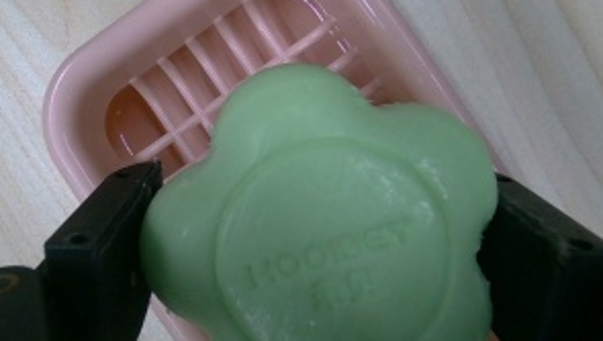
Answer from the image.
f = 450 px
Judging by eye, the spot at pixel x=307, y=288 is 6.9 cm from the camera.
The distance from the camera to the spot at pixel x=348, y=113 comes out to 7.0 cm.
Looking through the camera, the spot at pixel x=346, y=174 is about 6.8 cm away.
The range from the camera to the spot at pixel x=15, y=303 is 5.8 cm.
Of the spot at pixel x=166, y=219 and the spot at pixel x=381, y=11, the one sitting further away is the spot at pixel x=381, y=11.
